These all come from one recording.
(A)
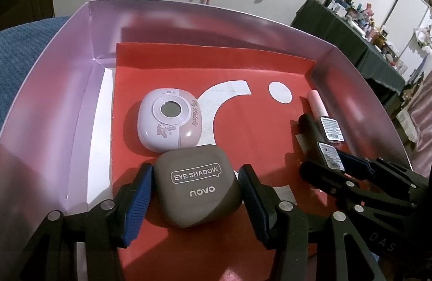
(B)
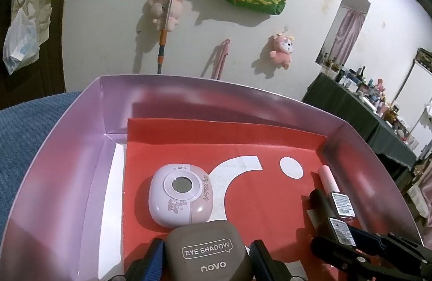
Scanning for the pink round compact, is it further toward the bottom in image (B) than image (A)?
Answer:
yes
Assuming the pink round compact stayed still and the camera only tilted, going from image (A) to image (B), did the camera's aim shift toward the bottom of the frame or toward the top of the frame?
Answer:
toward the top of the frame
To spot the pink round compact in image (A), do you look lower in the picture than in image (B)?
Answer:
no
